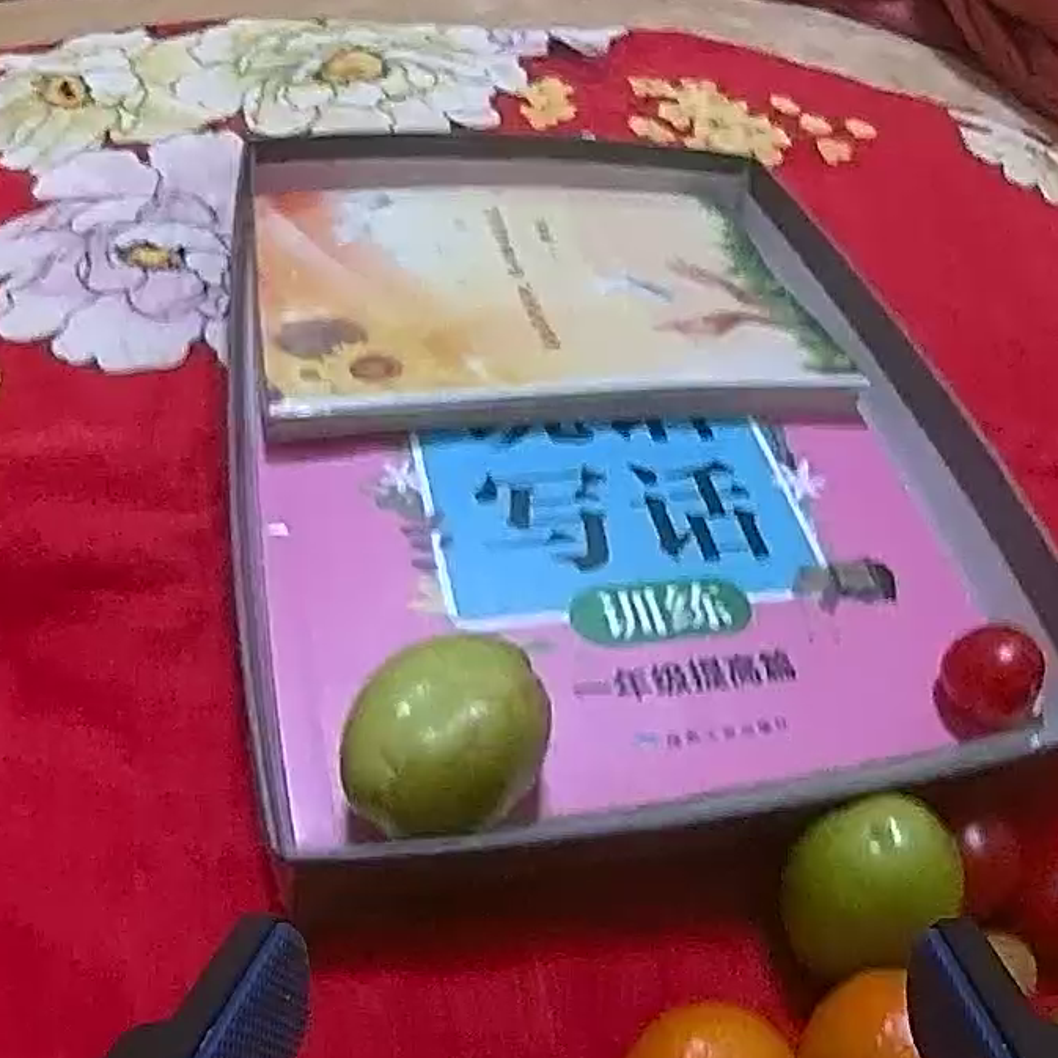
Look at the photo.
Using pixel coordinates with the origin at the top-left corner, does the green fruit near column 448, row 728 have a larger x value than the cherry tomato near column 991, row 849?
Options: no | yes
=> no
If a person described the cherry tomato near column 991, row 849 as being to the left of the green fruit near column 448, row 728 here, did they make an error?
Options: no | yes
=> yes
